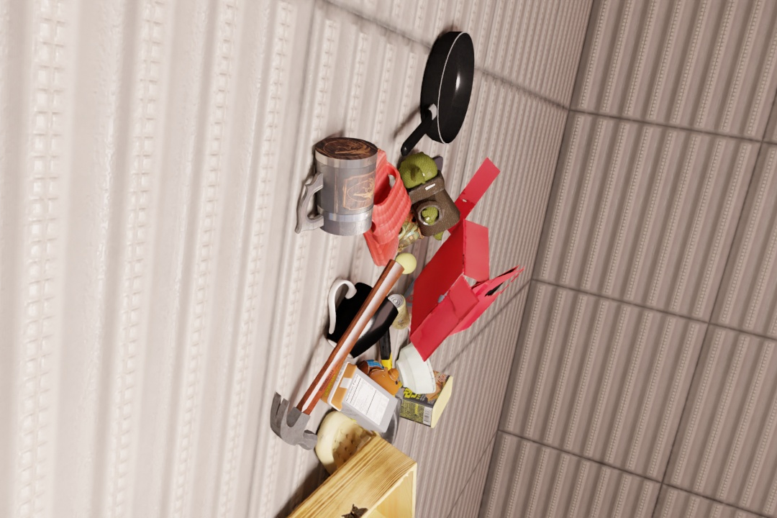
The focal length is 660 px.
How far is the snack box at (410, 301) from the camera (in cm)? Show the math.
Endpoints: (402, 326), (445, 294)
True size: about 10.9 cm
Size in the image = sqrt((445 - 402)^2 + (326 - 294)^2) = 54 px
Depth = focal length * true size / size in the image = 660 * 10.9 / 54 = 133.2 cm
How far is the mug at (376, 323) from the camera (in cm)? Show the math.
Endpoints: (358, 282), (358, 356)
True size: about 11.4 cm
Size in the image = 356 - 282 = 74 px
Depth = focal length * true size / size in the image = 660 * 11.4 / 74 = 101.7 cm
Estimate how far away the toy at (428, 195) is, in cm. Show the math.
Endpoints: (410, 154), (440, 239)
True size: about 15.7 cm
Size in the image = sqrt((440 - 410)^2 + (239 - 154)^2) = 90 px
Depth = focal length * true size / size in the image = 660 * 15.7 / 90 = 115.1 cm
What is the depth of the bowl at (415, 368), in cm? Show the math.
Endpoints: (408, 343), (426, 394)
True size: about 11.4 cm
Size in the image = sqrt((426 - 408)^2 + (394 - 343)^2) = 54 px
Depth = focal length * true size / size in the image = 660 * 11.4 / 54 = 139.3 cm
